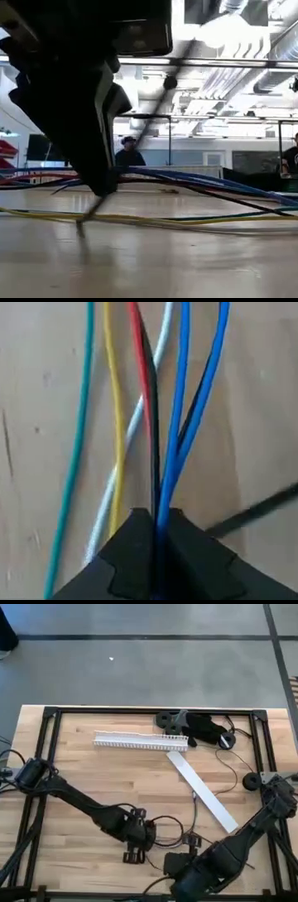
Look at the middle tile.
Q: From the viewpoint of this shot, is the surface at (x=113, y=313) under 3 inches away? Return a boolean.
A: false
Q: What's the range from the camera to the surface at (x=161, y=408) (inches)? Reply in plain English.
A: Along the camera's viewing axis, the surface at (x=161, y=408) is 5.2 inches out.
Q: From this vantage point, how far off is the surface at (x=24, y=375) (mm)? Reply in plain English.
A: Measured from the camera, the surface at (x=24, y=375) is 128 millimetres away.
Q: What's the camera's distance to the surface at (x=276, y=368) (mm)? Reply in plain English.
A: In camera coordinates, the surface at (x=276, y=368) has a depth of 138 millimetres.
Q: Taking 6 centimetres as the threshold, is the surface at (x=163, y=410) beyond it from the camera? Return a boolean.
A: true
